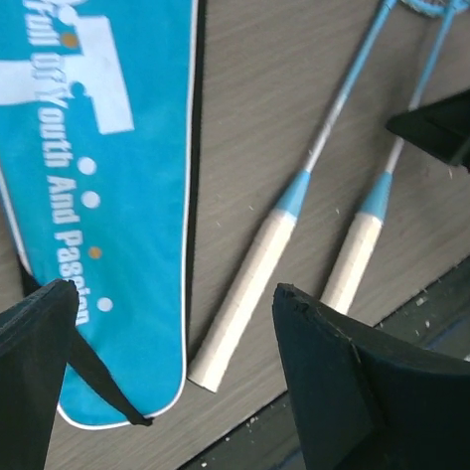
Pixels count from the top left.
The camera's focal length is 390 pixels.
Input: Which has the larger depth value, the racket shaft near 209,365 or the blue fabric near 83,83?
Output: the racket shaft
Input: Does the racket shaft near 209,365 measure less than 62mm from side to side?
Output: yes
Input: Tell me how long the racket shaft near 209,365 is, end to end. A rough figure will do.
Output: approximately 6in
